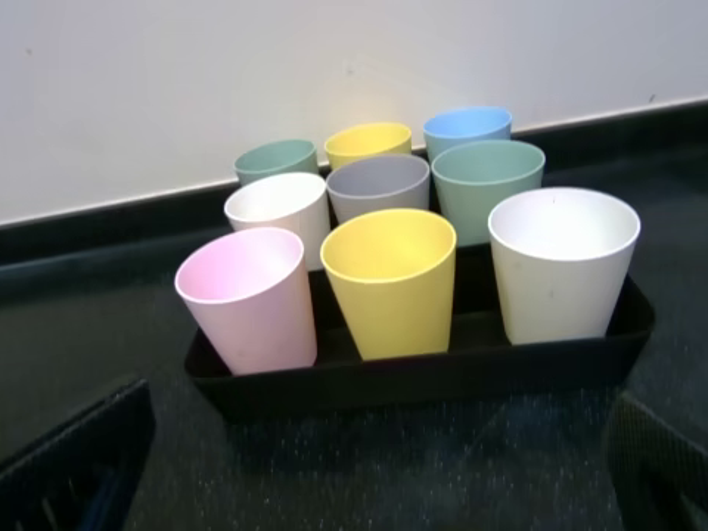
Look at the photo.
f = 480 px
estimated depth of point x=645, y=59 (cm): 44.1
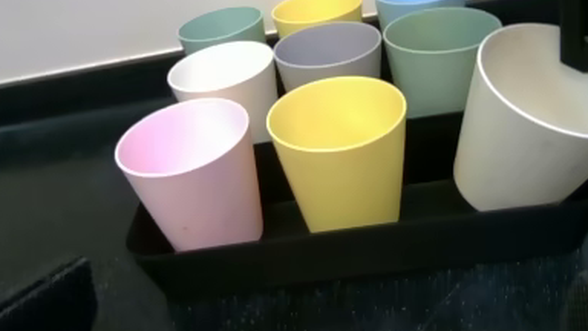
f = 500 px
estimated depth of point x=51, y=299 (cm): 9.2
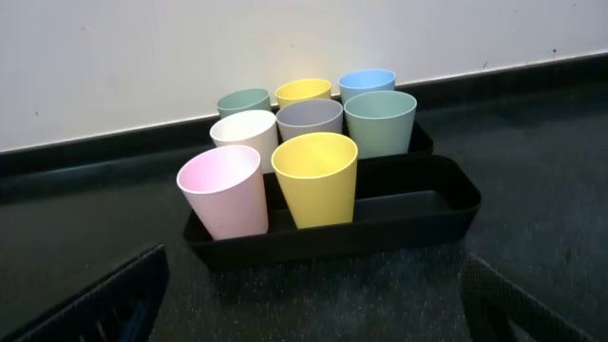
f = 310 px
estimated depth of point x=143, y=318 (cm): 9.0
